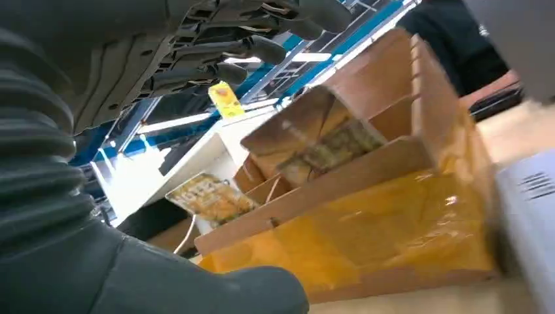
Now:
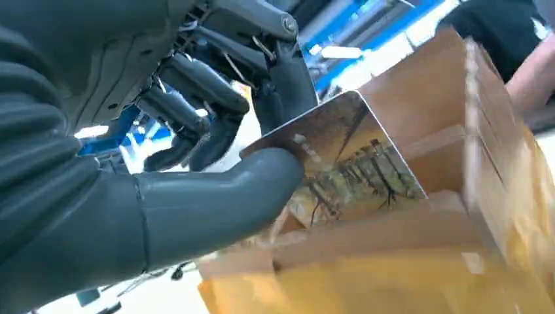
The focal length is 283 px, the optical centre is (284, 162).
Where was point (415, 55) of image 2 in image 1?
[372, 45]
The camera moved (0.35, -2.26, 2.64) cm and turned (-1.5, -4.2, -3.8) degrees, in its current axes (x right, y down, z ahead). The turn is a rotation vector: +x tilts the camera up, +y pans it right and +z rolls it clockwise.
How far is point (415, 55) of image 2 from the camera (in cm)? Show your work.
Match in image 1: (372, 45)
Lens distortion: small
With the camera's turn undone = (372, 45) rotated by (1.5, 4.2, 3.8) degrees = (405, 40)
Disparity in y = 40 − 55 = -15 px
Pixels from centre = 40 − 162 = -122 px
Depth = (focal length × move down − pixels from centre × move ahead) / disparity = (283 × (-2.26) − (-122) × 2.64) / (-15) = (-639.58 − (-322.08)) / (-15) = -317.5 / (-15) = 21.2 cm
